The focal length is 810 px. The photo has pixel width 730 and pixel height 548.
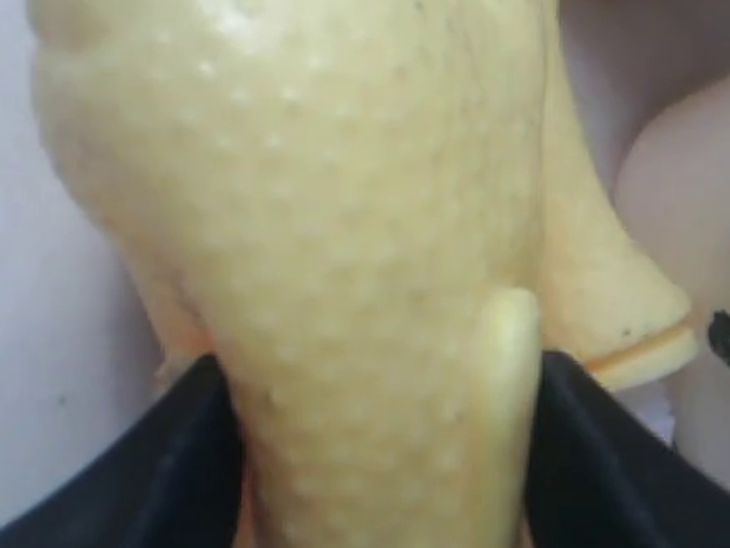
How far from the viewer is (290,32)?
0.287 feet

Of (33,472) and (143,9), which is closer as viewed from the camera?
(143,9)

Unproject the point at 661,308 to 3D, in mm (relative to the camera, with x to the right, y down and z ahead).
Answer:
(59, 7, 163)

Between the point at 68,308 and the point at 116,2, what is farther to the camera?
the point at 68,308

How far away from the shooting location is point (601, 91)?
23.1 centimetres

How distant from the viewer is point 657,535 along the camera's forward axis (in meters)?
0.073

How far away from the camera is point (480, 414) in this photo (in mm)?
98

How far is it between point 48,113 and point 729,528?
8.3 cm

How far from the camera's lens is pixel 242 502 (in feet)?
0.356

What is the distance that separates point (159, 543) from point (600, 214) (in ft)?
0.392

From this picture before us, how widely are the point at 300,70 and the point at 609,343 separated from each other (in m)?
0.100

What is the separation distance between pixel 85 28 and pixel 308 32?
0.97 inches

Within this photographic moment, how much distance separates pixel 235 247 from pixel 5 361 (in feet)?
0.295

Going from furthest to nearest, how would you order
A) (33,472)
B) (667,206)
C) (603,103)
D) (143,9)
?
(603,103) → (667,206) → (33,472) → (143,9)

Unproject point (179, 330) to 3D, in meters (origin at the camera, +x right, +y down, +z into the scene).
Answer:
(-0.024, 0.007, 0.108)

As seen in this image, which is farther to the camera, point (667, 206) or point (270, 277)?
point (667, 206)

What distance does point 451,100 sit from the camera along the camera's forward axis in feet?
0.311

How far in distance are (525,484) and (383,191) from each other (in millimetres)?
44

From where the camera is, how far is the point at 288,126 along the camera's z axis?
0.087 metres

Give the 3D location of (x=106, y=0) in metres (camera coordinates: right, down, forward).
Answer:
(-0.028, -0.030, 0.088)

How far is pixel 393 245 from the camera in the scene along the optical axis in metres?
0.092

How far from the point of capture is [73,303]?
6.55 inches

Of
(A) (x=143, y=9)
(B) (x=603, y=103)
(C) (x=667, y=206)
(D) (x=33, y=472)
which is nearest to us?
(A) (x=143, y=9)
